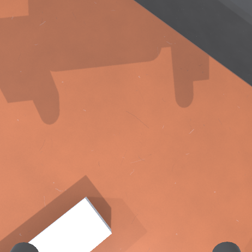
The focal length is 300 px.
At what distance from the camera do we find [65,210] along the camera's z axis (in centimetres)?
24.4

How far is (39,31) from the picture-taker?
26.8cm

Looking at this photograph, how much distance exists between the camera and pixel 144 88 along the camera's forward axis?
0.267 metres

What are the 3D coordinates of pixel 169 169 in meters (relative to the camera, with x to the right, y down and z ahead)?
(0.038, 0.038, 0.257)

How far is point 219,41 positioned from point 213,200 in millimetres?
494

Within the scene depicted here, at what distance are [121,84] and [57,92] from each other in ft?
0.182

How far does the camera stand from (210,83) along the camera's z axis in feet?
0.896

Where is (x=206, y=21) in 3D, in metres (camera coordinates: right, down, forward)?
(0.171, -0.221, 0.631)

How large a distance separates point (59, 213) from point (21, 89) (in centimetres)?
10.8

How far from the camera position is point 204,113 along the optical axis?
0.268 m

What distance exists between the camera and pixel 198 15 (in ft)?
2.063

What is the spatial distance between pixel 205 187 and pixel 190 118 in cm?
6.2

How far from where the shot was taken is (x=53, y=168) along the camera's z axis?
24.9cm

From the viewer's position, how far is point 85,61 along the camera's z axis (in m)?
0.267

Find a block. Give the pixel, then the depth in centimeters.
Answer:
(72, 233), 22.4 centimeters
